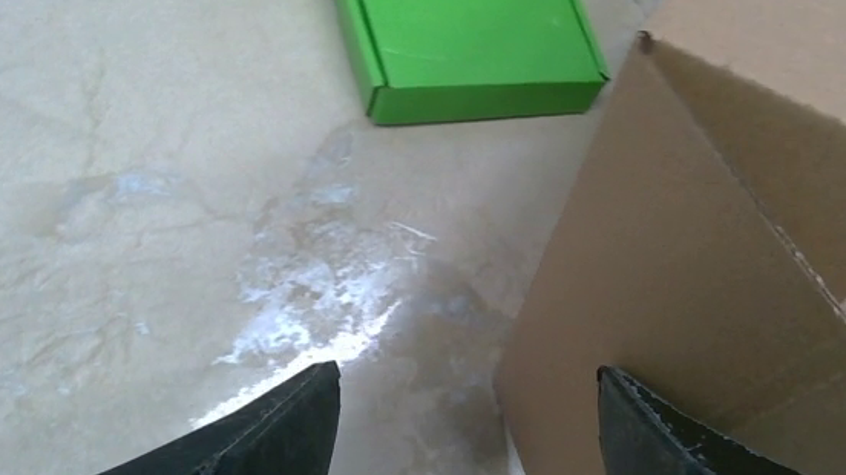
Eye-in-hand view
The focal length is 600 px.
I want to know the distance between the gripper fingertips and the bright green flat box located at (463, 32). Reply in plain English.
Distance from the fingertips to the bright green flat box: 7.8 inches.
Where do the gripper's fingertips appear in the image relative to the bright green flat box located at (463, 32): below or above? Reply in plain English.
The gripper's fingertips appear below the bright green flat box located at (463, 32) in the image.
